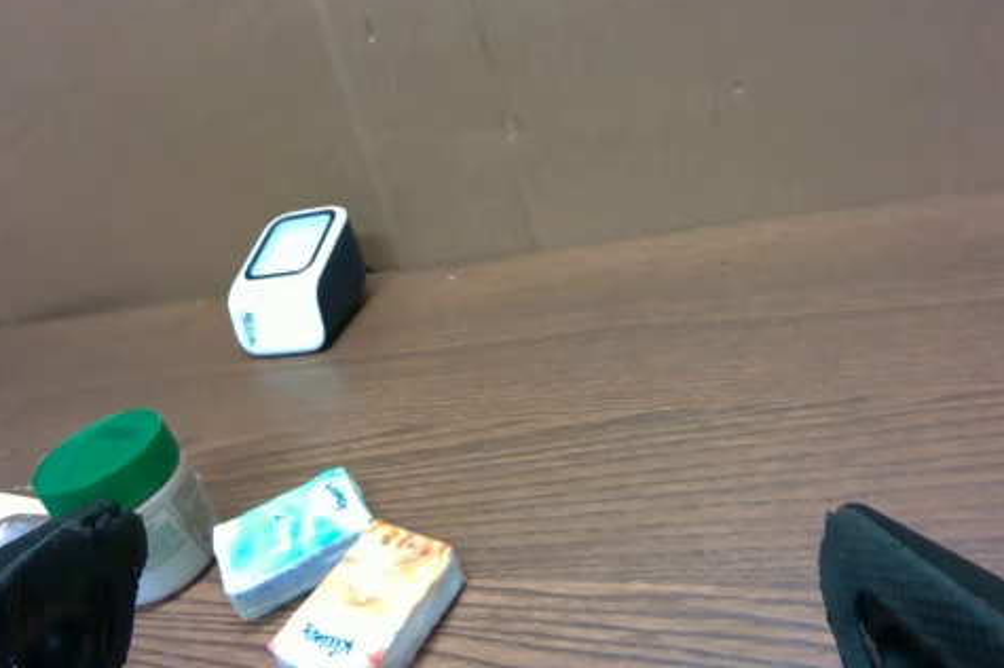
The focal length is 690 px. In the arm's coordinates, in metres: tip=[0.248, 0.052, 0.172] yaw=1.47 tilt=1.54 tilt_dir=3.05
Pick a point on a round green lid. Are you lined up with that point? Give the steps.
Round green lid: at (113, 464)
Where the gripper would land, going straight down: below the image
Gap right in the image ≈ -0.225 m
Gap up in the image ≈ 0.193 m
Image right, in the arm's axes = (cos(yaw), sin(yaw)) = (cos(1.47), sin(1.47)) = (0.101, 0.995)
Image up, in the arm's axes = (-sin(yaw), cos(yaw)) = (-0.995, 0.101)
Move = gap right × image right + gap up × image up = -0.225 × (0.101, 0.995) + 0.193 × (-0.995, 0.101) = (-0.215, -0.204) m
Target = tip + move = (0.248, 0.052) + (-0.215, -0.204) = (0.033, -0.152) m
Distance to move = √((-0.215)² + (-0.204)²) = 0.296 m
Lined up (within 0.02 m)? 0.296 ≥ 0.02, so no
